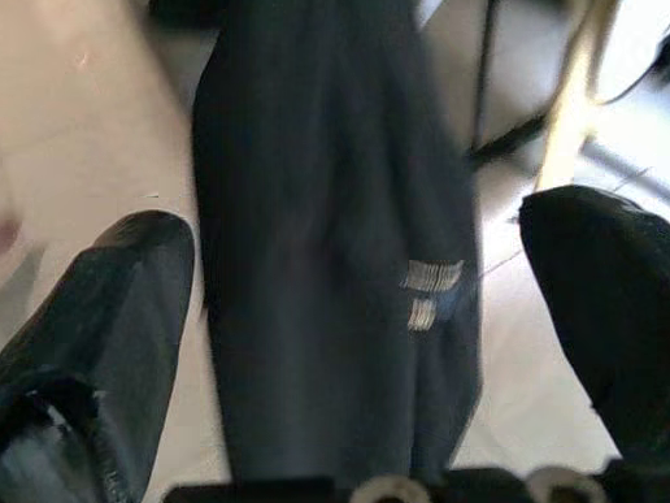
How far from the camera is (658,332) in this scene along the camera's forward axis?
2.62 inches

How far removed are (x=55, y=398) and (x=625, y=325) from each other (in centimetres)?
7.4

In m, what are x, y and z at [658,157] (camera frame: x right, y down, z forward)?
(0.677, -0.196, 1.098)

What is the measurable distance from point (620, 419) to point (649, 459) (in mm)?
20

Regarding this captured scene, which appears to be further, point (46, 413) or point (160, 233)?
point (160, 233)

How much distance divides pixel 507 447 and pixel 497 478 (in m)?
0.761

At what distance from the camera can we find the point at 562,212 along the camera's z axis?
9.1 cm

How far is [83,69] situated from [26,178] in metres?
0.214

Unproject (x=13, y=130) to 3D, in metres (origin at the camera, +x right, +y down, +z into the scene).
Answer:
(-0.544, -0.204, 0.863)

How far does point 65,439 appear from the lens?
6.0 cm

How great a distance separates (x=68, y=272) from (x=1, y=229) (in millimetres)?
896

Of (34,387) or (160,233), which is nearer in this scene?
(34,387)

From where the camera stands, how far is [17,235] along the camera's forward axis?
2.663ft

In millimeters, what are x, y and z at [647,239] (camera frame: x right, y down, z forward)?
(44, -2, 73)

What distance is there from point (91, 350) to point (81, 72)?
38.75 inches

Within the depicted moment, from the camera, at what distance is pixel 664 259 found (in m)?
0.070

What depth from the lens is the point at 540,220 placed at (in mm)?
97

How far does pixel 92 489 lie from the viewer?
0.063 metres

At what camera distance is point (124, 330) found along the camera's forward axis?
0.065m

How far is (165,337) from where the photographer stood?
78mm
